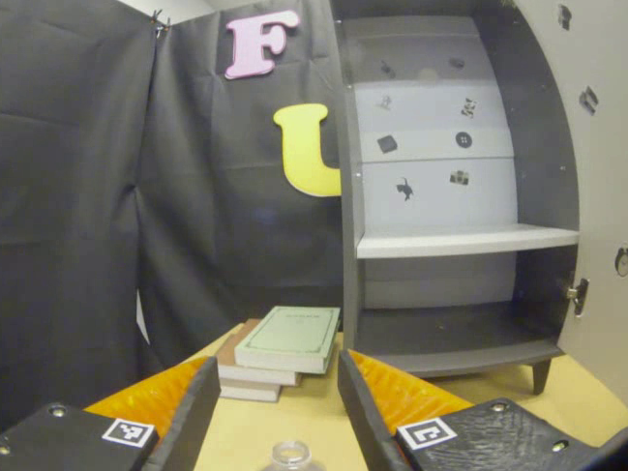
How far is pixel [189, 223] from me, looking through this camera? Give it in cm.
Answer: 98
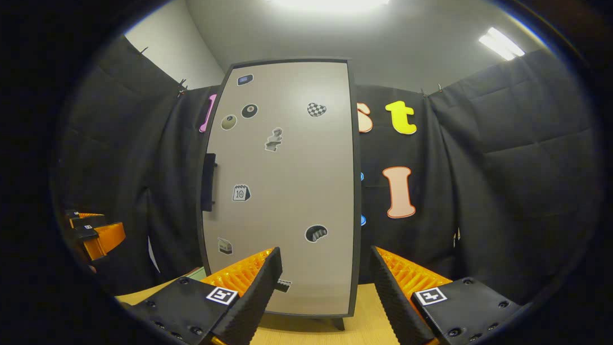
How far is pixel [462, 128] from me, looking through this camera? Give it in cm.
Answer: 78
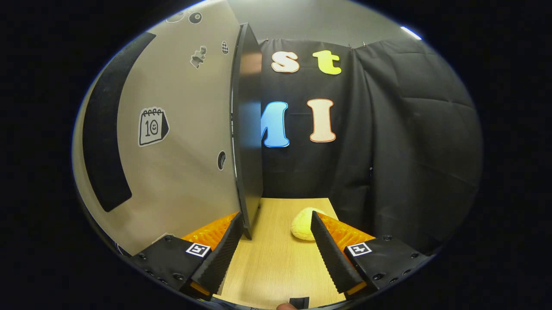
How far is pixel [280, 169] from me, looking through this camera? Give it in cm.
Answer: 85
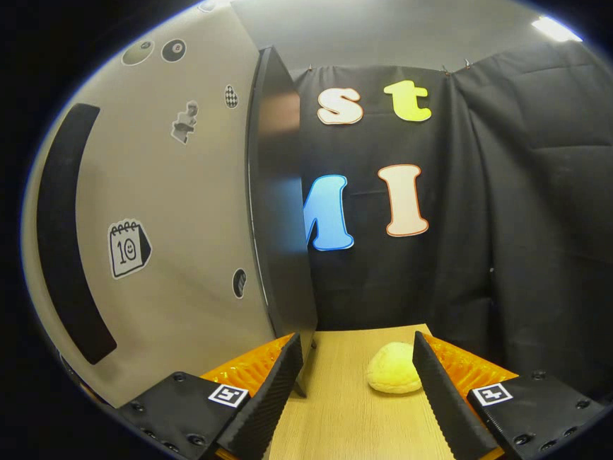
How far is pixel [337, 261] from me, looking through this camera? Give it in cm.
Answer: 83
